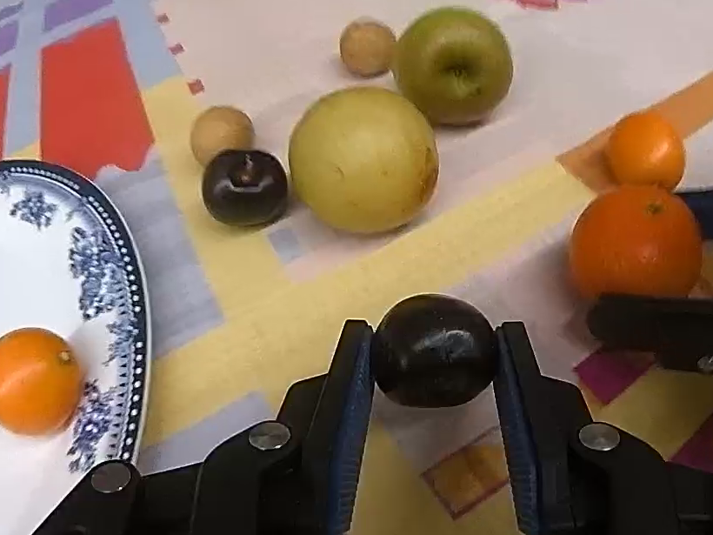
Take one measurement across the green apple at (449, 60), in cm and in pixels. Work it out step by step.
True span ≈ 4.7 cm
Opposite edges: (412, 23), (496, 106)
Span in pixels = √((496 - 412)² + (106 - 23)²) = 118 px
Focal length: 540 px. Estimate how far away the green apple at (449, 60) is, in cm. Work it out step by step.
Distance from the camera = focal length × true span / span in pixels = 540 × 4.7 / 118 = 21.5 cm
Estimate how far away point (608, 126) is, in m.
0.230
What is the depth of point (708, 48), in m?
0.289
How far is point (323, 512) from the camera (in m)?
0.068
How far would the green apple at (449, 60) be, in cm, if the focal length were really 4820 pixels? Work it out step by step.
Distance from the camera = focal length × true span / span in pixels = 4820 × 4.7 / 118 = 192.0 cm
